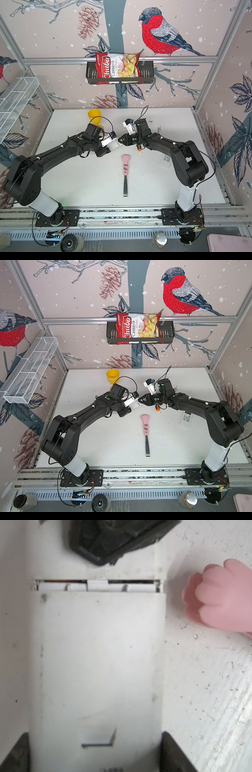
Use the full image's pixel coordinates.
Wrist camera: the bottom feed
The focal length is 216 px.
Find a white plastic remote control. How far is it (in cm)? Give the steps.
Position in the image: (95, 664)
Edges: (29, 655), (163, 655)
Span in pixels = 163 - 29 = 134 px
Actual span ≈ 5.2 cm
Distance from the camera = focal length * actual span / span in pixels = 216 * 5.2 / 134 = 8.4 cm
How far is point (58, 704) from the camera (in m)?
0.081
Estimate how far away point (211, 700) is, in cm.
17.0
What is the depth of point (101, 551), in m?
0.076
